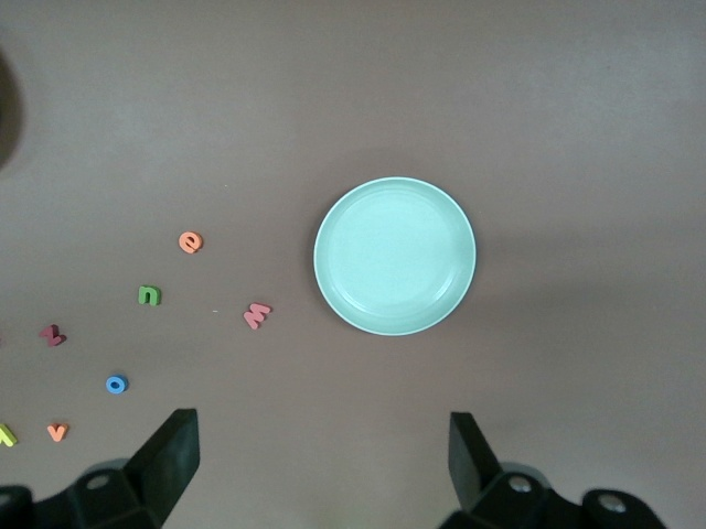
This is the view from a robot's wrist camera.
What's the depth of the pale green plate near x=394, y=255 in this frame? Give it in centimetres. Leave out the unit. 54.2
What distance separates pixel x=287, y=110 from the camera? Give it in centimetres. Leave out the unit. 50.5
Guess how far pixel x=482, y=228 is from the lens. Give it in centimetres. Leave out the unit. 54.1
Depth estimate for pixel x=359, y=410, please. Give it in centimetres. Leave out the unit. 59.5
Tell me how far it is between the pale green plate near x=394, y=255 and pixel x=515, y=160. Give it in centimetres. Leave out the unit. 18.9
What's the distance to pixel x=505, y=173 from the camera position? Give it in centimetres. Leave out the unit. 52.7
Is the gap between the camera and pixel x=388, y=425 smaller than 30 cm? No.
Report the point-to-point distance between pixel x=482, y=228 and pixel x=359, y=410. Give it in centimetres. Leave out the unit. 29.9
